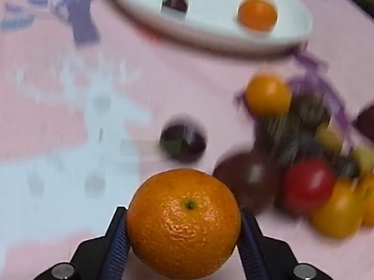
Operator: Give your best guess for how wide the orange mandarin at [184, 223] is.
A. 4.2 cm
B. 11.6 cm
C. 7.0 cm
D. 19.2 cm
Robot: A
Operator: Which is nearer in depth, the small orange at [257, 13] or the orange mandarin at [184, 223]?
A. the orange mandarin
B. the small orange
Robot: A
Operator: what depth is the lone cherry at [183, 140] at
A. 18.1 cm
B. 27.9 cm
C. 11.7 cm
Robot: A
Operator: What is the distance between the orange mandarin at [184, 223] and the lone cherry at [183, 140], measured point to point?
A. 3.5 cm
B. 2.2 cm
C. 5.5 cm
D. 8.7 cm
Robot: D
